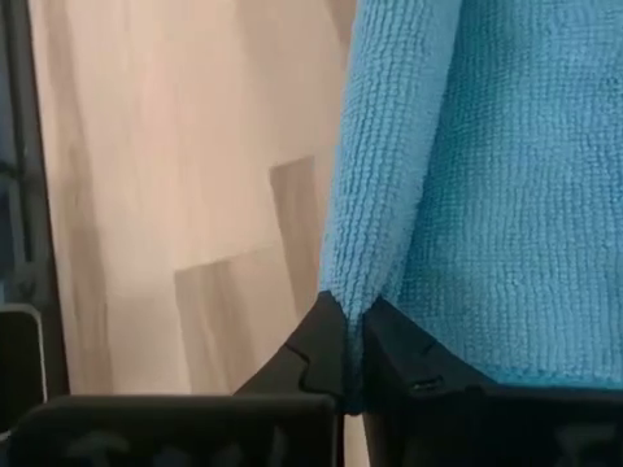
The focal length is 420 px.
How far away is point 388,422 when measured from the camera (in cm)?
6.9

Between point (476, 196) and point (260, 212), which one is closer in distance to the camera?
point (476, 196)

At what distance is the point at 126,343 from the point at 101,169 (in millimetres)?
67

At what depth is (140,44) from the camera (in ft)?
0.52

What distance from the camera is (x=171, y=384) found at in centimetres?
14.4

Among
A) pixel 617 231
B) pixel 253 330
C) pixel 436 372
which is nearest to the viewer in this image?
pixel 436 372

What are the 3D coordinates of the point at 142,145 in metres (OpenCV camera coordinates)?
(-0.063, -0.033, 0.156)

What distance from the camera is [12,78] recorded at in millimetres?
181

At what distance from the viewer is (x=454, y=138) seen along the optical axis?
12.1 centimetres

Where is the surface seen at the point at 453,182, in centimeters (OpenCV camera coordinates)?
(4.0, -1.4, 11.9)

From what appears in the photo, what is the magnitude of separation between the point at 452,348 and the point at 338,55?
9.4 cm

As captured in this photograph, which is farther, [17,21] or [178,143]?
[17,21]

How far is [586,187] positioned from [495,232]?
0.03 metres

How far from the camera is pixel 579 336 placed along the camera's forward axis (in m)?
0.11

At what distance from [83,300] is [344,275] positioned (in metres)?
0.11

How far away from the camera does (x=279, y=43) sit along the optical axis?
140 mm

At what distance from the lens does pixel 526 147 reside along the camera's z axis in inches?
4.56

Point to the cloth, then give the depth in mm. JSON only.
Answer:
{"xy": [340, 275], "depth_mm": 103}
